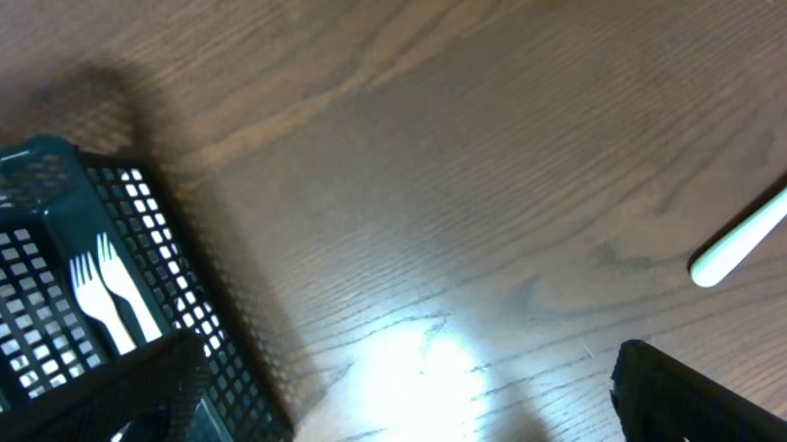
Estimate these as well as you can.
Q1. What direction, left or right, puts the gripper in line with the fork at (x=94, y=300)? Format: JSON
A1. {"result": "left"}

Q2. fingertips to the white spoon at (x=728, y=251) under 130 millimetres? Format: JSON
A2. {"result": false}

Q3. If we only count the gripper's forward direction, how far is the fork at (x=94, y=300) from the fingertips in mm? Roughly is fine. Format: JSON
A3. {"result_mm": 207}

